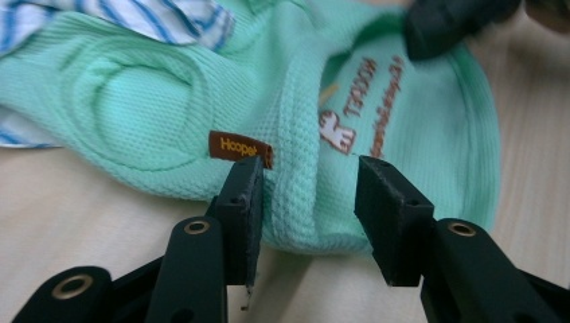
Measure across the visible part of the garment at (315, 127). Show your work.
Actual size ≈ 21.2 cm
Edges: (45, 127), (498, 127)
Size in the image = 498 − 45 = 453 px
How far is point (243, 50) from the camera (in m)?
0.16
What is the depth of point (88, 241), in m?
0.11
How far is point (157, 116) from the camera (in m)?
0.12
